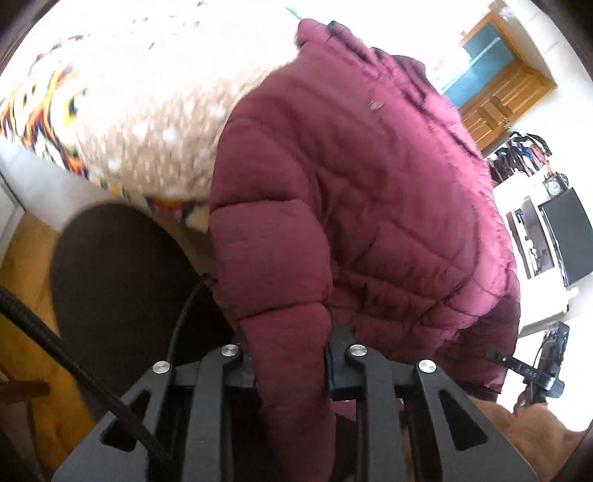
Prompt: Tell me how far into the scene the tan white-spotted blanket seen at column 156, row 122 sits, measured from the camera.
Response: About 13 centimeters

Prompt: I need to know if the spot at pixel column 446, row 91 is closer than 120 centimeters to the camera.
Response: No

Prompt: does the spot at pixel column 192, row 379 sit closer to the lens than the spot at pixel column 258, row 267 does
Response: Yes

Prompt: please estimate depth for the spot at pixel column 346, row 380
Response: About 7 centimeters

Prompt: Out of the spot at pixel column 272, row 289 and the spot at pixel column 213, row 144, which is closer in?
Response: The spot at pixel column 272, row 289

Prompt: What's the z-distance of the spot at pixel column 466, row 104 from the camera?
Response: About 210 centimeters

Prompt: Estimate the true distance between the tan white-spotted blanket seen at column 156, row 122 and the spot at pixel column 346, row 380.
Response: About 19 centimeters

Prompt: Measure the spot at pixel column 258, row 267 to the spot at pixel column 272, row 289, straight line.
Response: About 1 centimeter

